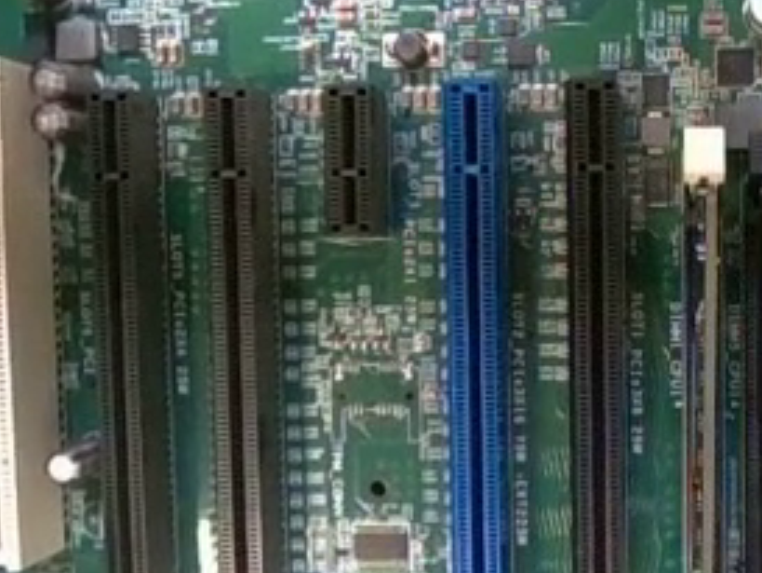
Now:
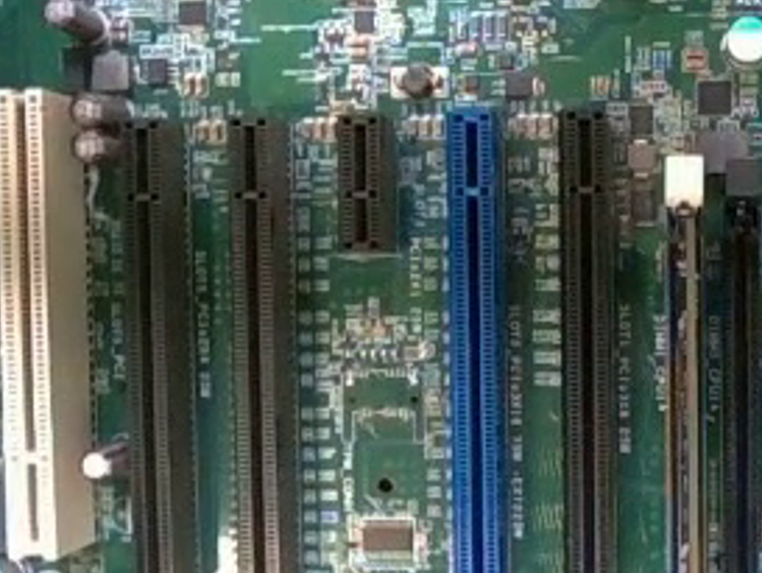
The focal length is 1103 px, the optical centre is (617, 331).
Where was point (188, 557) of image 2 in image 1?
[165, 566]
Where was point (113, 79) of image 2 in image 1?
[78, 47]
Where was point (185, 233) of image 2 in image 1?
[159, 214]
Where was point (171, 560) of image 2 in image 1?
[146, 569]
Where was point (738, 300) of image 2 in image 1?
[761, 287]
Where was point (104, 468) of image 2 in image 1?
[72, 470]
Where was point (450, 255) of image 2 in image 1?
[447, 239]
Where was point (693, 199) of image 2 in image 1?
[713, 177]
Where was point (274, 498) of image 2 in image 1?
[257, 503]
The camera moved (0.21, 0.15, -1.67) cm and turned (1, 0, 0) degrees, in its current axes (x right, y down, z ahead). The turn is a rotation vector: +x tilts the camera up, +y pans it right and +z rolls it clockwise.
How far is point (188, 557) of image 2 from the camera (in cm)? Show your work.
Same point in image 1: (165, 566)
Lens distortion: small
Without the rotation = (165, 566) rotated by (-1, 0, 0) degrees = (163, 586)
Shift in y = 586 - 557 = 29 px
Pixels from centre = 586 - 331 = 255 px
Depth = (focal length × move down - pixels from centre × move ahead) / shift = (1103 × 0.15 - 255 × (-1.67)) / 29 = (165.45 - (-425.85)) / 29 = 591.3 / 29 = 20.4 cm
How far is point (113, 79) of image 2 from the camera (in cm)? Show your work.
Same point in image 1: (78, 47)
Lens distortion: small
Without the rotation = (78, 47) rotated by (-1, 0, 0) degrees = (80, 67)
Shift in x = 80 - 113 = -33 px
Pixels from centre = 80 - 617 = -537 px
Depth = (focal length × move right - pixels from centre × move ahead) / shift = (1103 × 0.21 - (-537) × (-1.67)) / (-33) = (231.63 - 896.79) / (-33) = -665.16 / (-33) = 20.2 cm
